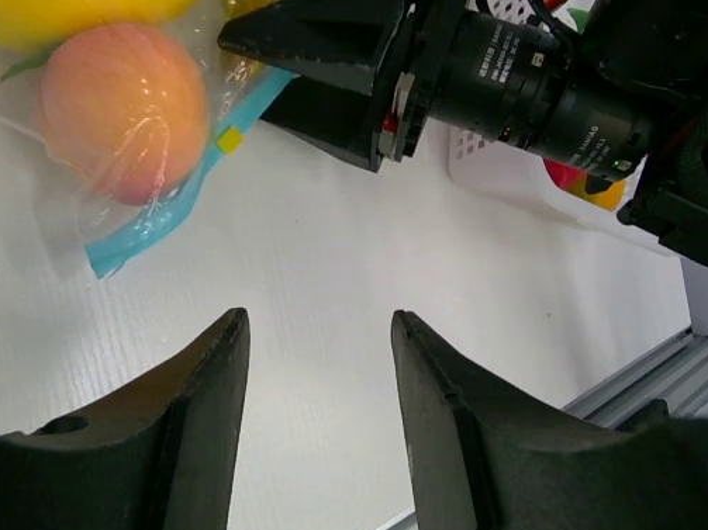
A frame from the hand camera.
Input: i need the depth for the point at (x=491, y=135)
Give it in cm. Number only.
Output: 27.8
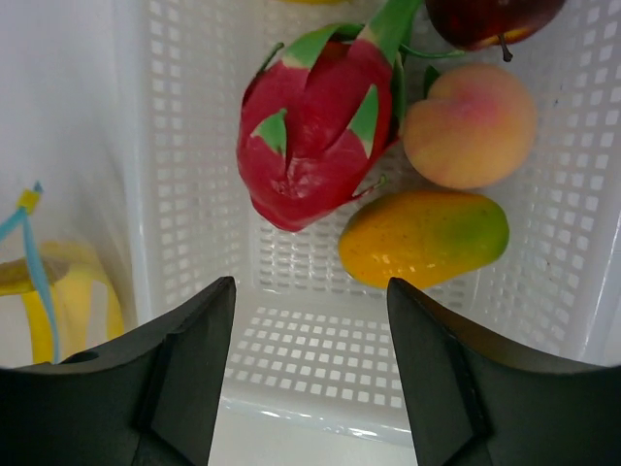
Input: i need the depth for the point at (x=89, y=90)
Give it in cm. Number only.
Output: 32.9
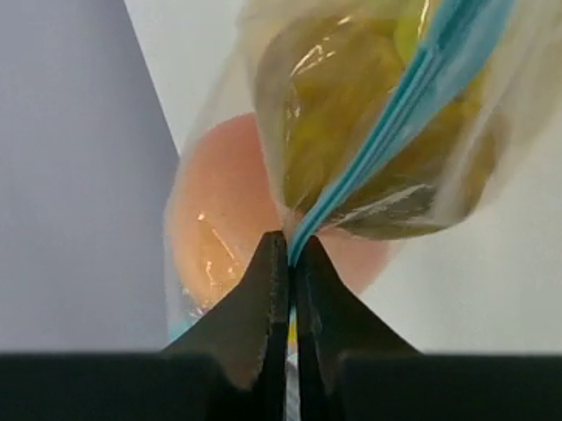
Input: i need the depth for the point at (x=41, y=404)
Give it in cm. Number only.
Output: 3.4
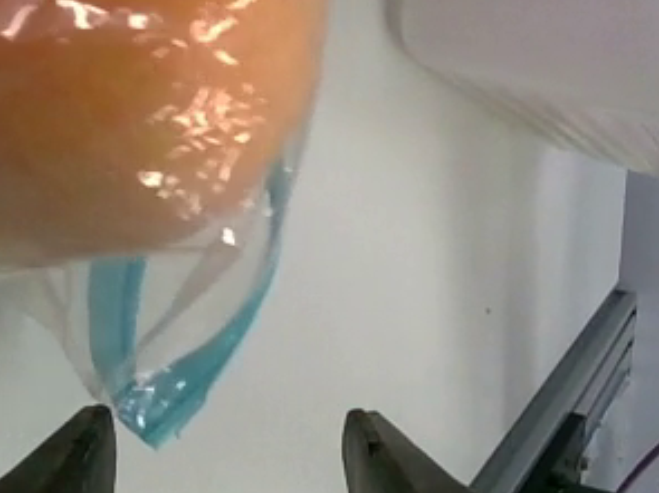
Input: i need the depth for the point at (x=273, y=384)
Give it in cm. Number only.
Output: 26.2
